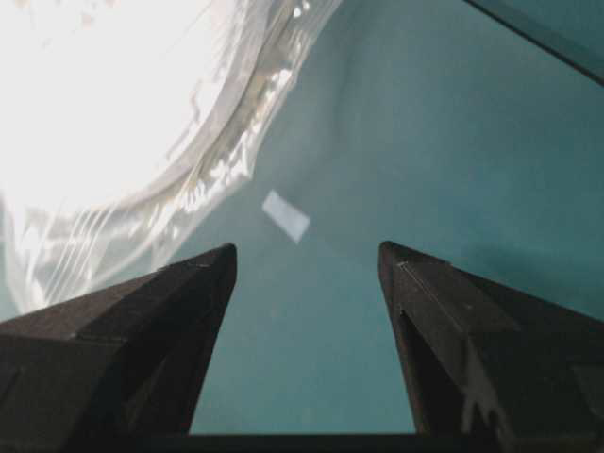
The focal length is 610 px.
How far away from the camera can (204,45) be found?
21.0 cm

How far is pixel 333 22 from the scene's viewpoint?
188 millimetres

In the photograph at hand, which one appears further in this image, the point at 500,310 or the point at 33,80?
the point at 33,80

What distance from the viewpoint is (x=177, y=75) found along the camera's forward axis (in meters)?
0.216

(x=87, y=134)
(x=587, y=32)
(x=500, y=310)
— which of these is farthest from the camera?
(x=87, y=134)

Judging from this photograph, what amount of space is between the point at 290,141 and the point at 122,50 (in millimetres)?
78

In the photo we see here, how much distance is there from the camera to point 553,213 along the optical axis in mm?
165

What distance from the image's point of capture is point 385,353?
191 mm

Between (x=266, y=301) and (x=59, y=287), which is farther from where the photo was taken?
(x=59, y=287)

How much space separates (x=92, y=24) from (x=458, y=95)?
0.468 ft

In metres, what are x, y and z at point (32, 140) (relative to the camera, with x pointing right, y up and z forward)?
(-0.110, 0.039, 0.253)

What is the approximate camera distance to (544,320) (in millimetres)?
89

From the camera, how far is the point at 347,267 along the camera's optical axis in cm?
19.4

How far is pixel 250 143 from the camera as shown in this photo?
206 millimetres

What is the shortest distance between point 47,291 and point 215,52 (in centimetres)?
12.5

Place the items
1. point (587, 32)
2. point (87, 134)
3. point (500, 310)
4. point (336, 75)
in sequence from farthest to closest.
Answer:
1. point (87, 134)
2. point (336, 75)
3. point (587, 32)
4. point (500, 310)

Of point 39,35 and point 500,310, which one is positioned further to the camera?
point 39,35

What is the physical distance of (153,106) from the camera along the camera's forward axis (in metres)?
0.222

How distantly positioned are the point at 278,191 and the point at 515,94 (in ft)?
0.258

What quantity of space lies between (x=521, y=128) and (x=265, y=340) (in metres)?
0.107

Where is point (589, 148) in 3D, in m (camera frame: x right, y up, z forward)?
(0.076, 0.023, 0.160)

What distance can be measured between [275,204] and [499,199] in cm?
7.2

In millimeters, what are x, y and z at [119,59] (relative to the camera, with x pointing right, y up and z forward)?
(-66, 65, 227)
